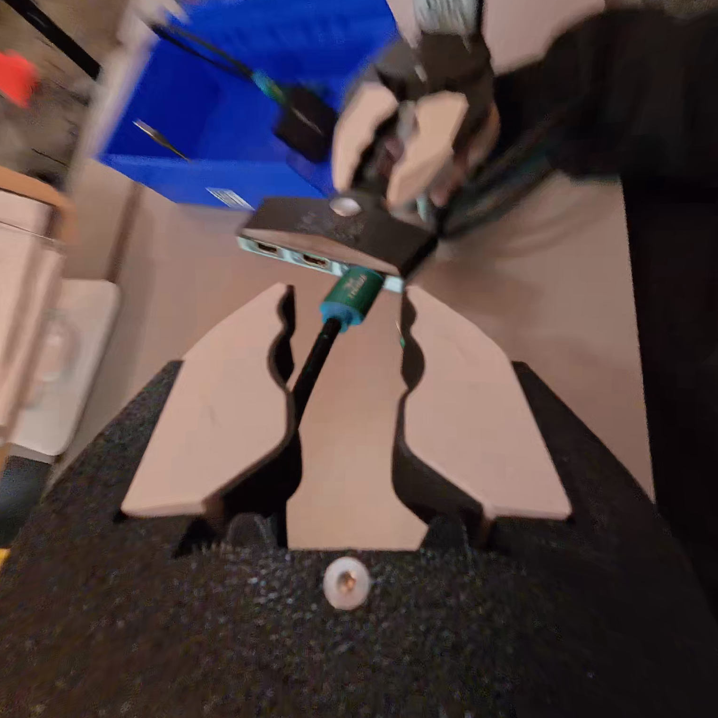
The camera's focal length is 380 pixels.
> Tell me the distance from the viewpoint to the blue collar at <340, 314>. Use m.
0.15 m.
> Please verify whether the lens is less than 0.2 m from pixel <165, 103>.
No.
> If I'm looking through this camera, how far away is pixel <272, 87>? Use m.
0.36 m.
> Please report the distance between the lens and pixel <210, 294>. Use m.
0.43 m.
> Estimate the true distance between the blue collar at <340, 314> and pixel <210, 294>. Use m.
0.34 m.
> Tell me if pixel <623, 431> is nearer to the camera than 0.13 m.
No.
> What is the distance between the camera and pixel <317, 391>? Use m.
0.36 m.
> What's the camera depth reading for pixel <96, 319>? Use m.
0.49 m.
